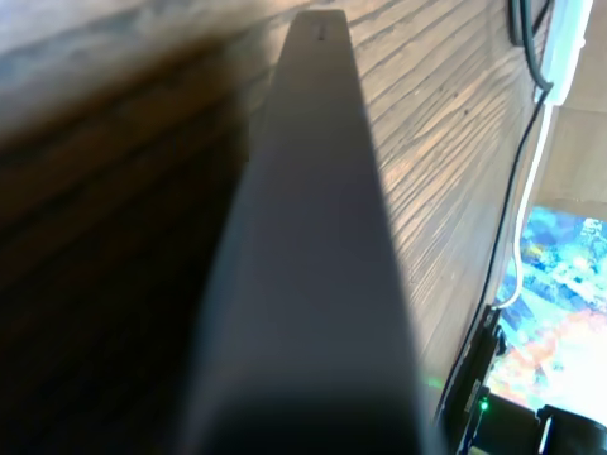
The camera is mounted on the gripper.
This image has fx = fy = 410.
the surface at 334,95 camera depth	6.5 cm
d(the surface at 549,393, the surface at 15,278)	127.8 cm
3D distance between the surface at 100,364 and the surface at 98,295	1.2 cm
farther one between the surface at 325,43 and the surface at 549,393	the surface at 549,393
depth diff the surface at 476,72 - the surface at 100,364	12.9 cm
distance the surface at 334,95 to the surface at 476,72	16.1 cm
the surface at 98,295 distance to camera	6.2 cm
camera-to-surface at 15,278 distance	5.2 cm
